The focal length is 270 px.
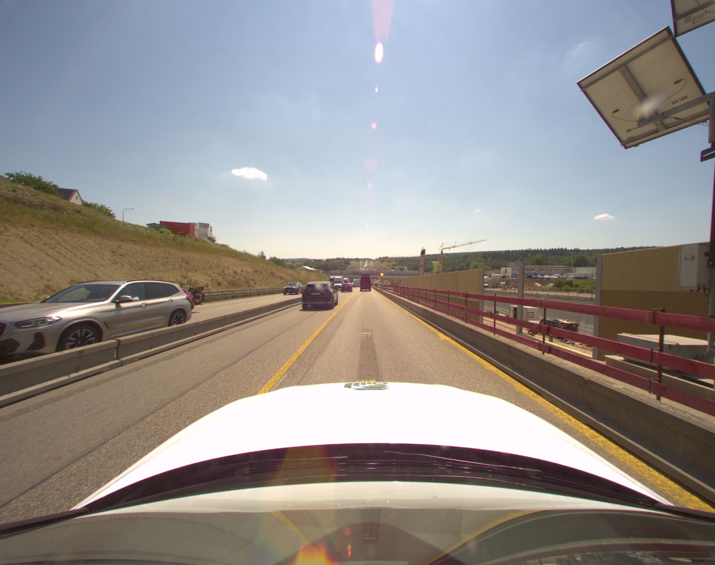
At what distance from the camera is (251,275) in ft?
158

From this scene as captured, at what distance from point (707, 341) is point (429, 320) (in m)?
6.49

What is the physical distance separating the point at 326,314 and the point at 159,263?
24.6 meters

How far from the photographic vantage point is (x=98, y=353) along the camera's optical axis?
468 centimetres

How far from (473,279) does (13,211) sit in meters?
34.5

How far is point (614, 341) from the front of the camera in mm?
3807

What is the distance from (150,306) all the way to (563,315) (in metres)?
48.8

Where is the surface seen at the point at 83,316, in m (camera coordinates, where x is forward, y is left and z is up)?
(5.83, 6.08, -0.77)

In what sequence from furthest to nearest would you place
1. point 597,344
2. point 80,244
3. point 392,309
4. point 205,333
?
point 80,244, point 392,309, point 205,333, point 597,344

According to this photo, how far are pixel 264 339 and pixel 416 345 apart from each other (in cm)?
405

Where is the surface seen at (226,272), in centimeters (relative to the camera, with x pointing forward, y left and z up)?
(3991, 2032, 126)

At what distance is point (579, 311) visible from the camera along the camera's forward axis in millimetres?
4360

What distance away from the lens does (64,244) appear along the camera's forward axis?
2005cm

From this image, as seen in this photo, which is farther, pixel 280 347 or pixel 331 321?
pixel 331 321

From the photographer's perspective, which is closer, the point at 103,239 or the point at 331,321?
the point at 331,321

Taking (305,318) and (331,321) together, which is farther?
(305,318)

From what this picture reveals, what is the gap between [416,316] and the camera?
39.3ft

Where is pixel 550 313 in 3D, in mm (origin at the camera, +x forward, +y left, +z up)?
(42877, -30087, -5139)

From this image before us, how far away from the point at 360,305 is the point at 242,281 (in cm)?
2917

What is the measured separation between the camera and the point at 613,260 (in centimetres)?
911

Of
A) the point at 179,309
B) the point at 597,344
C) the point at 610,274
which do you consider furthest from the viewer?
the point at 610,274

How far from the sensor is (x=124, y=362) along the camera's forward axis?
508 cm

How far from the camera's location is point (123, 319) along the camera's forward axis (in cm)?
668
